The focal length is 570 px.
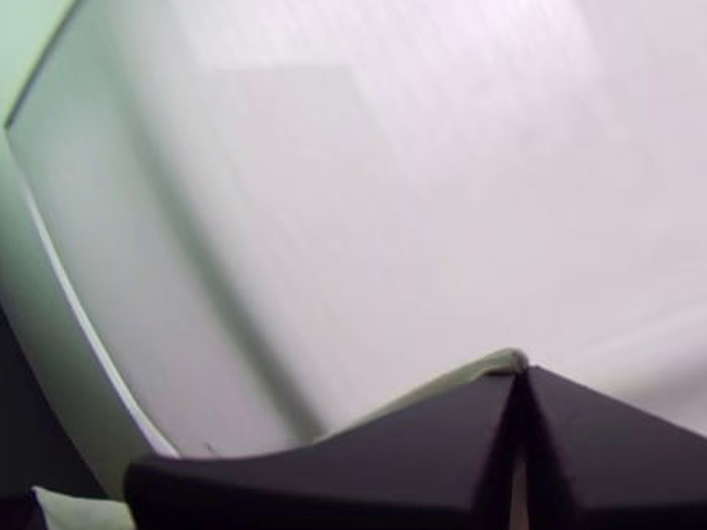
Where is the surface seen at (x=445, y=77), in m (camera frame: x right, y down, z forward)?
(0.112, -0.243, 0.699)

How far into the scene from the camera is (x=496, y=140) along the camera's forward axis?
2.282 ft

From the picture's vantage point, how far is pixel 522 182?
2.294 ft

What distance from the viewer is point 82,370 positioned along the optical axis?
4.746 ft

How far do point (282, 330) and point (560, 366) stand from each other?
0.481 m

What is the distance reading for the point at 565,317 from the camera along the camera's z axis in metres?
0.737

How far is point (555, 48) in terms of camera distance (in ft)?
2.021

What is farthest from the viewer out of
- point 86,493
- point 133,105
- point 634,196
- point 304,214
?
point 86,493

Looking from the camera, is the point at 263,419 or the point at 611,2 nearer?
the point at 611,2

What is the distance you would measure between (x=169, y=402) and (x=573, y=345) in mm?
945

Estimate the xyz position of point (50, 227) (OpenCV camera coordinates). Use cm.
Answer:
(-80.0, -8.1, 130.3)

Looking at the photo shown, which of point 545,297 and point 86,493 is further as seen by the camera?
point 86,493

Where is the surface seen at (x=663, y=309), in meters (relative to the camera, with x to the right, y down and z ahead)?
(0.404, 0.063, 0.662)

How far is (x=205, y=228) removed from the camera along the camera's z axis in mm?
1003

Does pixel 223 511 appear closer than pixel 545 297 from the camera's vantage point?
Yes

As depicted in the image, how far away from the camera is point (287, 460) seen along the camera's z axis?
0.054 meters

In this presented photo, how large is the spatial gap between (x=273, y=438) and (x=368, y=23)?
2.664 ft

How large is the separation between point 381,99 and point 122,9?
1.962ft

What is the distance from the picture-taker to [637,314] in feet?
2.242

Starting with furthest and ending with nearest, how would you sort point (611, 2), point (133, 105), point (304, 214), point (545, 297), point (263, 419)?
point (263, 419)
point (133, 105)
point (304, 214)
point (545, 297)
point (611, 2)

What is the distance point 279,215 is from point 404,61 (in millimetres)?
326

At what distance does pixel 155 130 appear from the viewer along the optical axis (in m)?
0.992

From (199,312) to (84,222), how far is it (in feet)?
1.289
